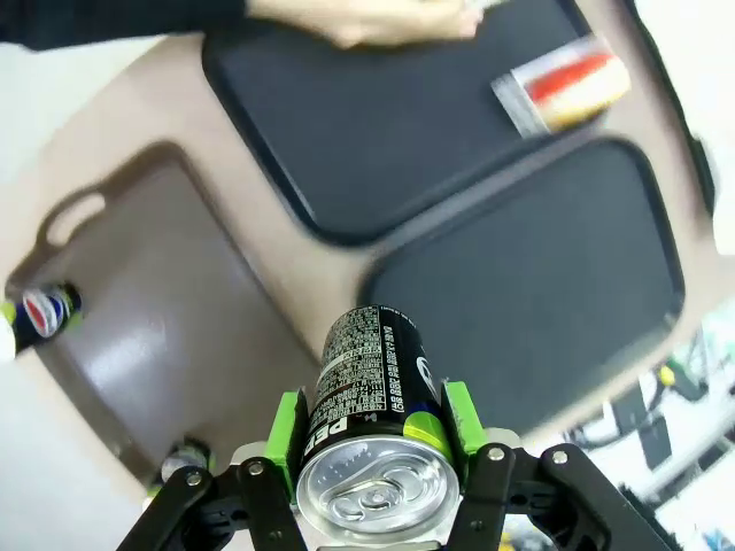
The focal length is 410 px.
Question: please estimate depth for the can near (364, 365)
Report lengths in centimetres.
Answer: It's about 14.3 centimetres away.

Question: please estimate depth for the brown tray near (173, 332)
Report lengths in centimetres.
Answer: It's about 37.4 centimetres away.

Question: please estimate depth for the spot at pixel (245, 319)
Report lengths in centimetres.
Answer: It's about 37.6 centimetres away.

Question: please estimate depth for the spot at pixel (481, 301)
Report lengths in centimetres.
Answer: It's about 39.1 centimetres away.

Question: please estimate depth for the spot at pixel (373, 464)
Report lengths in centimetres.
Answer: It's about 11.1 centimetres away.

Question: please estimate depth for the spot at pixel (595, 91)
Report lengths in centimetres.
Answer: It's about 24.9 centimetres away.

